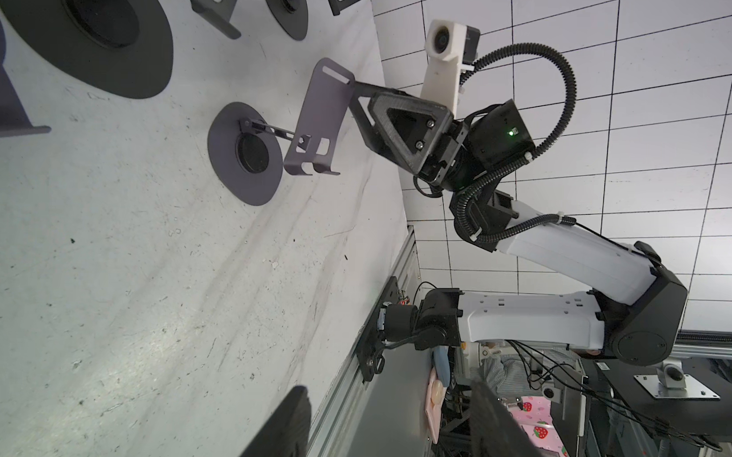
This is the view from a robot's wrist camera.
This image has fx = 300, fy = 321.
At what distance from the camera does the surface at <247, 388> appear? (Unit: cm) Answer: ~27.0 centimeters.
At what distance from the camera does the surface at <116, 252> appear? (Unit: cm) Answer: ~18.4 centimeters.
At what distance from the camera does the surface at <599, 180> appear? (Unit: cm) Answer: ~59.3 centimeters.
At what distance from the camera does the surface at <151, 280> appear? (Unit: cm) Answer: ~20.1 centimeters.
At what distance from the camera does the surface at <289, 283> appear? (Unit: cm) Answer: ~33.0 centimeters.
At what distance from the camera does the surface at <717, 355> appear? (Unit: cm) Answer: ~61.0 centimeters.
Work out how far the surface at <709, 232> is from the camera's viewpoint. (Unit: cm) Answer: ~55.9 centimeters.
